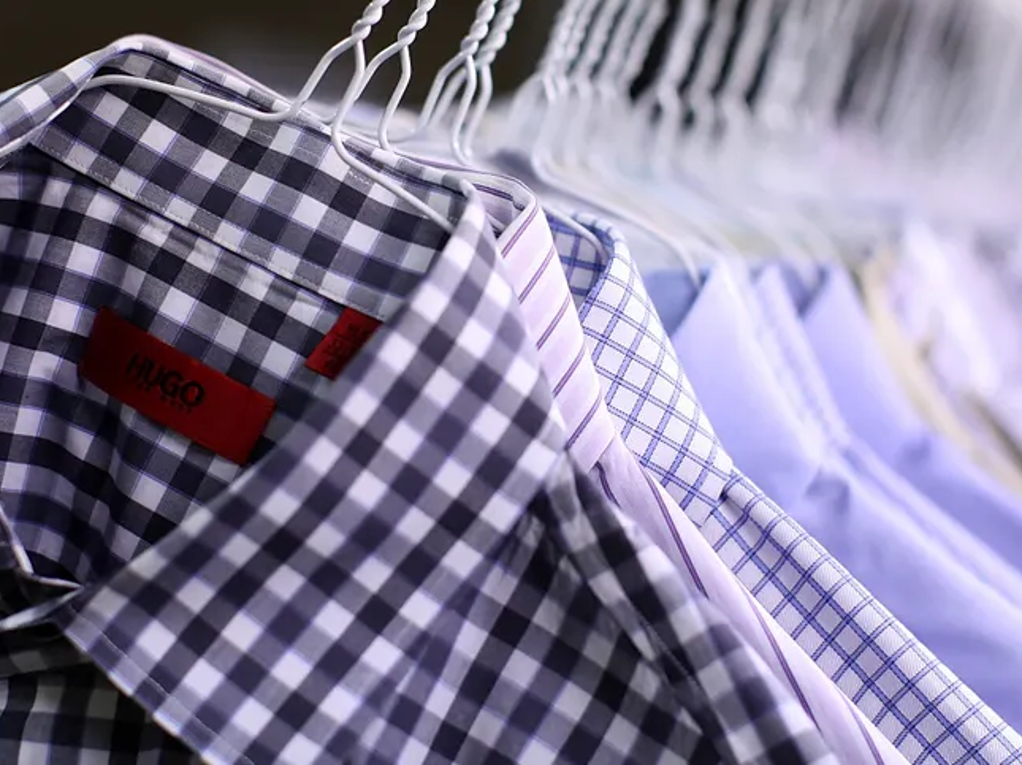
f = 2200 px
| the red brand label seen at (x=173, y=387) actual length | 6 cm |
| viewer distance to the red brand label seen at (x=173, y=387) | 73 cm |
